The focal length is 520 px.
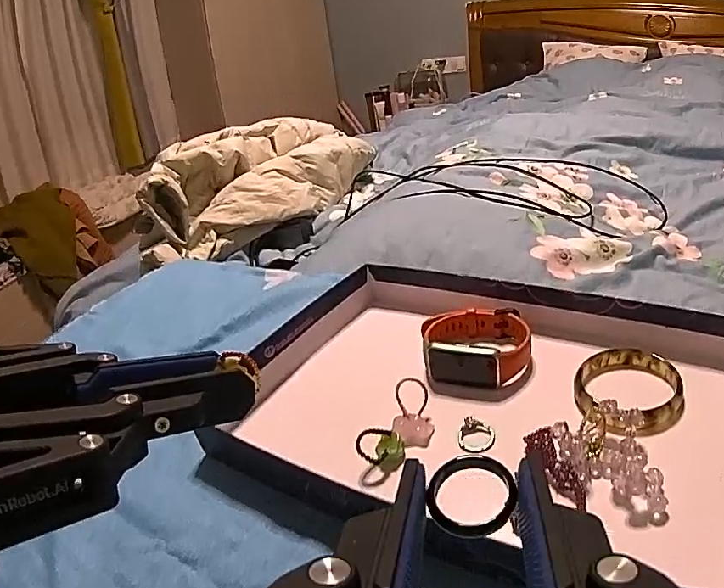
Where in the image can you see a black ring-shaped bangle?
(472,496)

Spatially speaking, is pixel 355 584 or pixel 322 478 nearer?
pixel 355 584

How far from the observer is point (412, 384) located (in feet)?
1.002

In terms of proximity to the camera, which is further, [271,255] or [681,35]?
[681,35]

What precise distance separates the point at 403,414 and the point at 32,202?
7.080 ft

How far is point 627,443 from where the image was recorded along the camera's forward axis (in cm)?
21.6

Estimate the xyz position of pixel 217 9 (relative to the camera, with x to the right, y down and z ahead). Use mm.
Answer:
(-776, -1404, 2254)

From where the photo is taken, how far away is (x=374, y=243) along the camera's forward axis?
641 millimetres

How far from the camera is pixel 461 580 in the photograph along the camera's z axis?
18.4 cm

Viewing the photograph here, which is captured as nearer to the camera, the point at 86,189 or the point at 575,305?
the point at 575,305

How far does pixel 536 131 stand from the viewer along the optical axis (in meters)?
0.987

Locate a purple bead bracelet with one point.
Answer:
(554, 460)

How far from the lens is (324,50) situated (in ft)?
9.361

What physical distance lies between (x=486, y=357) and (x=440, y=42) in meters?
2.575

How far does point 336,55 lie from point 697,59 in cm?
203.4

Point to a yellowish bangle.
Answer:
(629, 392)

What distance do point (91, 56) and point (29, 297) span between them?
49.54 inches

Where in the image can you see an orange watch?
(477, 349)

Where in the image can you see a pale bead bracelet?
(621, 455)

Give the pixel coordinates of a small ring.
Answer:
[474, 434]

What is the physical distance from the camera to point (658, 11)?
1.666 m

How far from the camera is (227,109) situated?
2.452 meters

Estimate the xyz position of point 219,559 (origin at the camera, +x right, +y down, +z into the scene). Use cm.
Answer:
(-7.3, 12.2, 21.9)
